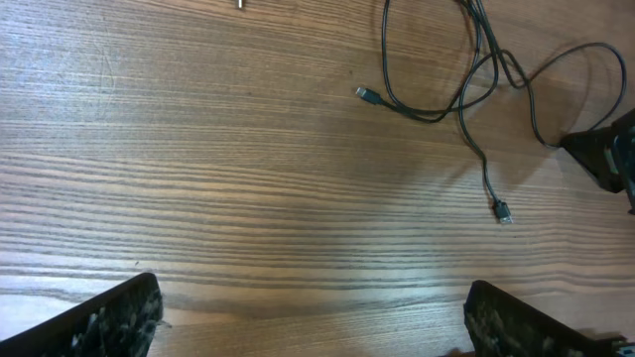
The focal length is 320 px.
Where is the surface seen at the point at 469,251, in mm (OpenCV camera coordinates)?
(179, 85, 378)

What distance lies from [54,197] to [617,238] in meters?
0.67

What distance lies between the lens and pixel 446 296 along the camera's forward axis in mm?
381

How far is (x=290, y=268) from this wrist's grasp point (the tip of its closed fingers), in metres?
0.23

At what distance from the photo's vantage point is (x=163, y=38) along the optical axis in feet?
0.82

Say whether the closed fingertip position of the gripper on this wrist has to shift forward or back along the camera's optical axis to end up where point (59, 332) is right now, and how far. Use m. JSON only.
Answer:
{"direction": "back", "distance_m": 0.036}

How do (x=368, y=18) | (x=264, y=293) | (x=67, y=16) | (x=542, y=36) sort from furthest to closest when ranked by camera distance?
(x=542, y=36)
(x=264, y=293)
(x=368, y=18)
(x=67, y=16)

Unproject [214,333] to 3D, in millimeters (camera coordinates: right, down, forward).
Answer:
(-99, 148, 306)

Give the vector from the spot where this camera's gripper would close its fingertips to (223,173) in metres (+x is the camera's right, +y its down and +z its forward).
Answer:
(-0.082, -0.039, 0.186)

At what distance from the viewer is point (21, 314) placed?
256 millimetres

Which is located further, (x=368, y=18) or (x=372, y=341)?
(x=372, y=341)

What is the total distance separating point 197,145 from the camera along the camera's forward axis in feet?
0.89

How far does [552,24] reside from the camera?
0.35 m

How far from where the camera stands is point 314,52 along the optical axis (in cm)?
28.5

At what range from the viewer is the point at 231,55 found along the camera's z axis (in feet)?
0.87

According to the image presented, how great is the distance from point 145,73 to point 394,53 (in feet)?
0.72

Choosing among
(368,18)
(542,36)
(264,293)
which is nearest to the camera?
(368,18)

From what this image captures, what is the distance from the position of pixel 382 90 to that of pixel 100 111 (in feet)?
0.79

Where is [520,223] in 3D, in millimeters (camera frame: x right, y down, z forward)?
(249, 54, 394)

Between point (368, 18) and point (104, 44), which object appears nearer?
point (104, 44)

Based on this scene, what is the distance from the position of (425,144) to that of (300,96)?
0.461 ft

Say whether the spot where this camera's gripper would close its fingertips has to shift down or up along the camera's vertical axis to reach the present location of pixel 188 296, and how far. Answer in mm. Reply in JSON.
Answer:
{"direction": "down", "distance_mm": 73}

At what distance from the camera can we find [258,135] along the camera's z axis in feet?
0.93

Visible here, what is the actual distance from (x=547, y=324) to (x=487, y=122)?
13.01 inches

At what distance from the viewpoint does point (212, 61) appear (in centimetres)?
26.3

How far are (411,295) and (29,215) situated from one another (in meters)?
0.36

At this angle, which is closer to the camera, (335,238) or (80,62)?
(80,62)
